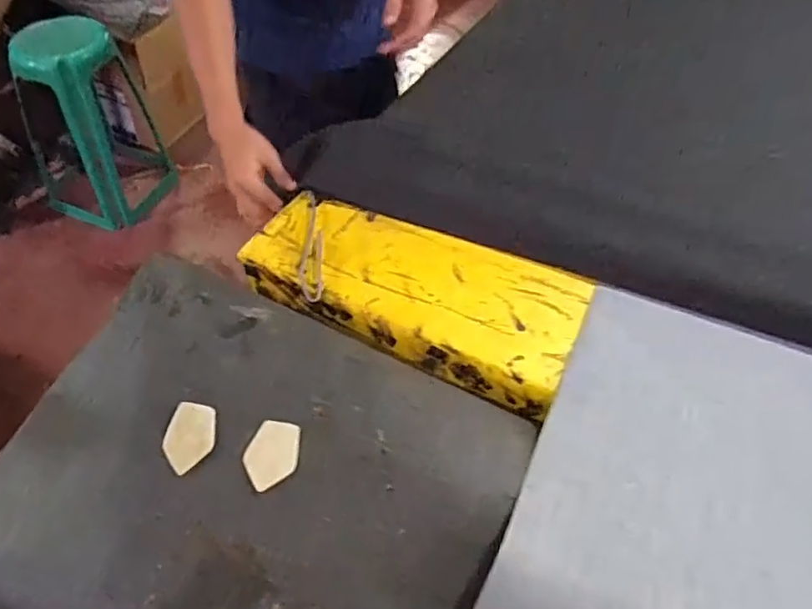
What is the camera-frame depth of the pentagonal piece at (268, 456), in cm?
44.4
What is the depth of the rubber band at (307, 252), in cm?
64.5
